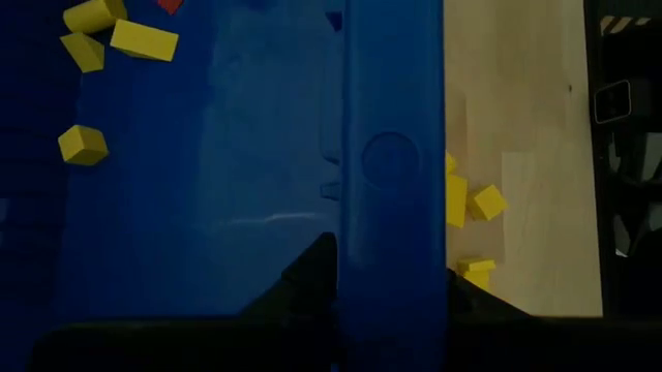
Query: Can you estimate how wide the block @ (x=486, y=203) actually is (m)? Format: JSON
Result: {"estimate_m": 0.039}
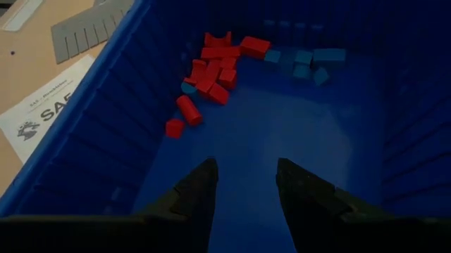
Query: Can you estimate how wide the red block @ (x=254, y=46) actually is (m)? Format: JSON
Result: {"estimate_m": 0.039}
